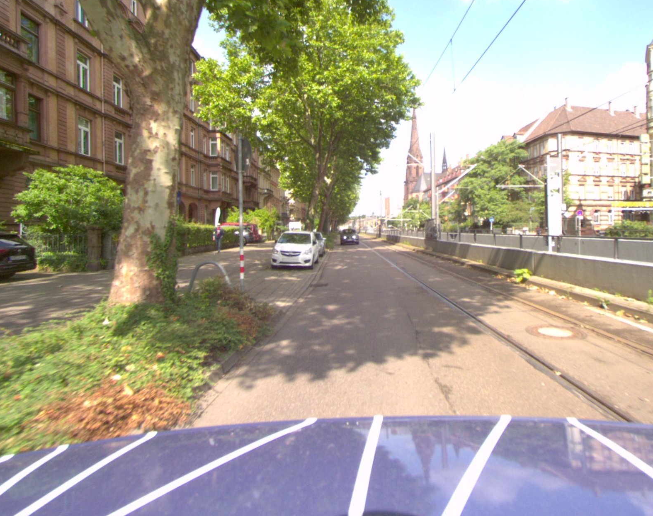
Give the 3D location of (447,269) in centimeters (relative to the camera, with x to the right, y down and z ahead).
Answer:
(498, 47, 1468)

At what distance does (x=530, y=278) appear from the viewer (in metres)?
9.80

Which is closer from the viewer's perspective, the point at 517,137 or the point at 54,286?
the point at 54,286

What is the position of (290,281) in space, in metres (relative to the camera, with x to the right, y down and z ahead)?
(-1.01, 0.74, 12.38)

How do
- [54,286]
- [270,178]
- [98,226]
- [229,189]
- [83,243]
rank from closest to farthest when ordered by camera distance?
[54,286], [98,226], [83,243], [229,189], [270,178]

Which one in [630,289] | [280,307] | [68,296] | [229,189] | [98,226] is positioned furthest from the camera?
[229,189]

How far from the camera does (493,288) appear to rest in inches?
386

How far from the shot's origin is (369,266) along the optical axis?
1614 centimetres

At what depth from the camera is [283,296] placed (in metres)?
9.87

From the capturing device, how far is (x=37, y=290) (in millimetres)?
11171

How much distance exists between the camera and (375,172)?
43053 millimetres

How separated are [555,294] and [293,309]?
231 inches

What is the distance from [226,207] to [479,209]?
3599cm

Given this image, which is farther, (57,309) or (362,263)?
(362,263)

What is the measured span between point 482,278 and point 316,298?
19.1ft

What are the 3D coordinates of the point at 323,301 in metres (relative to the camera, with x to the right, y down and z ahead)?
(0.03, 1.02, 9.20)

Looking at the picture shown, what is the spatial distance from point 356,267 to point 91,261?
944 centimetres

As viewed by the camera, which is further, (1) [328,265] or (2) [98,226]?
(1) [328,265]

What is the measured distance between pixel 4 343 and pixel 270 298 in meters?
4.73

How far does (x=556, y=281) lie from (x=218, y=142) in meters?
40.2

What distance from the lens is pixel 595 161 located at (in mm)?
51821

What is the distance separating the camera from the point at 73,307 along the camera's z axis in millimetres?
8652

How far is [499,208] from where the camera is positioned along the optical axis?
5363 cm
